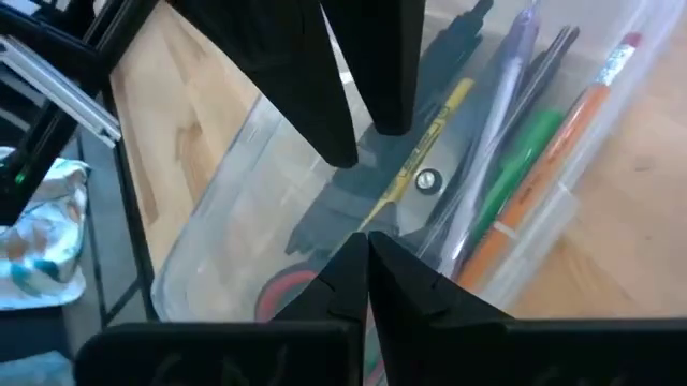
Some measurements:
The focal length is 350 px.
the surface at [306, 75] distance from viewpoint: 87 mm
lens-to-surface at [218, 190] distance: 211 mm
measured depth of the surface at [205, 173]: 218 mm
